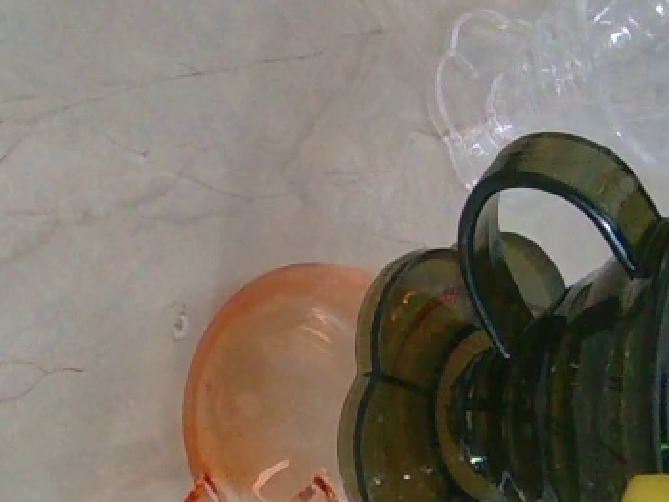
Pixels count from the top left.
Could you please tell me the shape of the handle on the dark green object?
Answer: A curved loop
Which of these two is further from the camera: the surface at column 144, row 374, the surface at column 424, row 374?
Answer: The surface at column 144, row 374
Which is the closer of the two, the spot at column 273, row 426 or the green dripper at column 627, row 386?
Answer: The green dripper
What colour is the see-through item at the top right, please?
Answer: Clear and colourless
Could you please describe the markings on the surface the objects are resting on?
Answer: The greyish surface has thin, darker, vein-like lines running across it.
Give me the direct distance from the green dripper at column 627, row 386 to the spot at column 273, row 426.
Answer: 16.2cm
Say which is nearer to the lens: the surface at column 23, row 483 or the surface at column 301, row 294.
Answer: The surface at column 23, row 483
